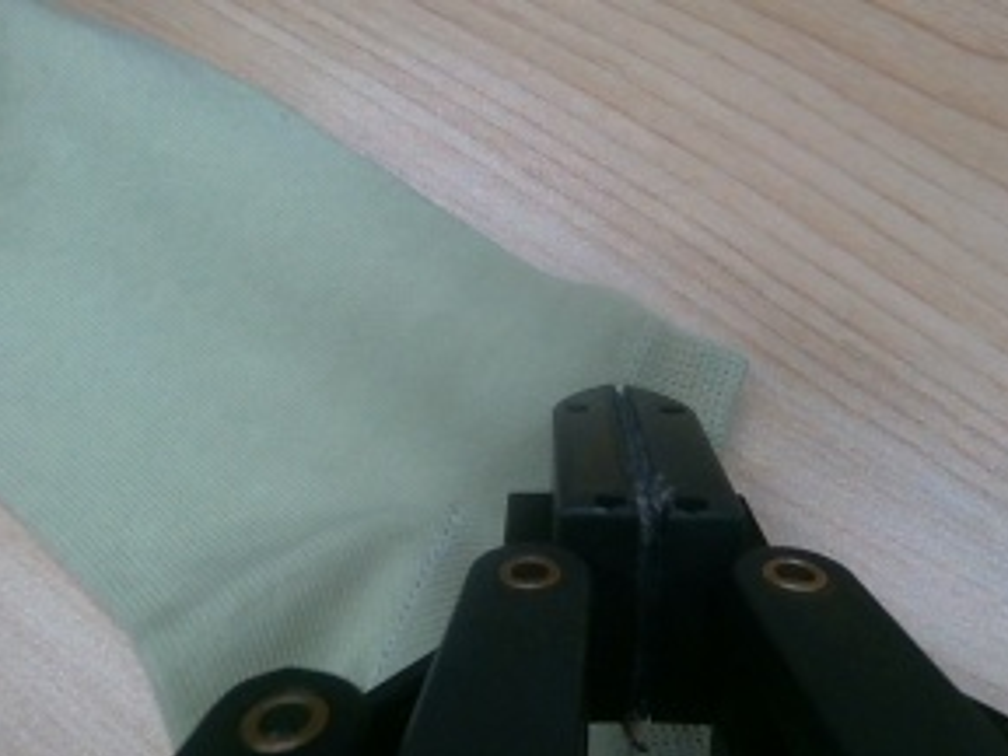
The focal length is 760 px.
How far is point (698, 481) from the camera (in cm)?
8.3
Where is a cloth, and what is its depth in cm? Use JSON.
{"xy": [225, 358], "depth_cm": 10.1}
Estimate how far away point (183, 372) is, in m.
0.099
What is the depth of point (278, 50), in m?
0.145
